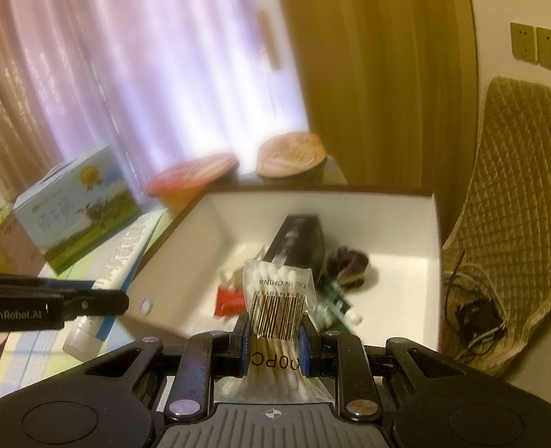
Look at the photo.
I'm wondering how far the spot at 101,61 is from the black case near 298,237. 142.7 cm.
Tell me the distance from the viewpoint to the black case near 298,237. 36.8 cm.
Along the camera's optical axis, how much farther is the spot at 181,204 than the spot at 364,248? 16.8 cm.
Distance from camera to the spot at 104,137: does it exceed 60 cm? Yes.
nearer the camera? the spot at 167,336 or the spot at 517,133 The spot at 167,336.
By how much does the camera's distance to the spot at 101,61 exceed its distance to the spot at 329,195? 76.2 cm.
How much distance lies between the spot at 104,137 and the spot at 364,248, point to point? 146.1 cm.
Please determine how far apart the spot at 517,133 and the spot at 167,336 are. 73.6 cm.
